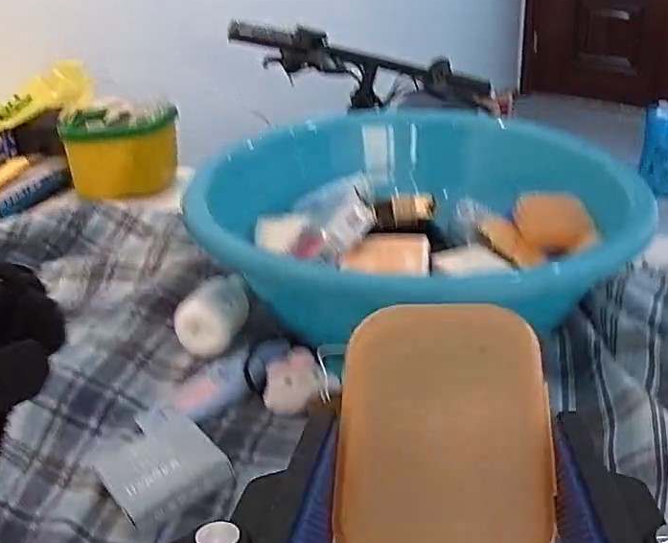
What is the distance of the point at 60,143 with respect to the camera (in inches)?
27.71

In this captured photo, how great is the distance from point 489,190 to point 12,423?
44.2 cm

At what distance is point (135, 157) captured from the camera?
2.101ft

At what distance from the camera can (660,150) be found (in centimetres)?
233.3

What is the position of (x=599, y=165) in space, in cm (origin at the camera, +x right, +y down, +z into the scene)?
(21.3, -8.7, 43.9)

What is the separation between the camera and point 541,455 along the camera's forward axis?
0.340ft

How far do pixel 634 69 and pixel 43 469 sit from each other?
413.6 cm

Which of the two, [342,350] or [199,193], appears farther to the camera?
[199,193]

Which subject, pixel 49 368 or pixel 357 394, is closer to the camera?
pixel 357 394

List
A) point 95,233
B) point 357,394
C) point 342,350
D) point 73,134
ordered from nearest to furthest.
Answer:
point 357,394 < point 342,350 < point 95,233 < point 73,134

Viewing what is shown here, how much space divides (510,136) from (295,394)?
32.9 centimetres

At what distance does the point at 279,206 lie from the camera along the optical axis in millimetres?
518

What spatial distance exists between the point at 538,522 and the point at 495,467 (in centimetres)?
1.3

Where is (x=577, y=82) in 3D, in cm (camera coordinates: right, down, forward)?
(166.4, -134.3, 372.9)

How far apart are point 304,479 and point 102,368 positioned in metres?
0.306

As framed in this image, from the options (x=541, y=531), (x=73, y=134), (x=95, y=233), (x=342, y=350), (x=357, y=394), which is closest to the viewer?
(x=541, y=531)

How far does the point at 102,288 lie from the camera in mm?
475

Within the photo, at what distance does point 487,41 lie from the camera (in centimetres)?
302.5

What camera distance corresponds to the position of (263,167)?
50.8cm

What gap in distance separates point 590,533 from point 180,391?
1.032 feet

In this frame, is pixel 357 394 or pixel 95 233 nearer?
pixel 357 394

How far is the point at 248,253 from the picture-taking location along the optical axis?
321 millimetres

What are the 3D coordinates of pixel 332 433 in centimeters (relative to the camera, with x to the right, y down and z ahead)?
(-0.1, 3.1, 11.0)
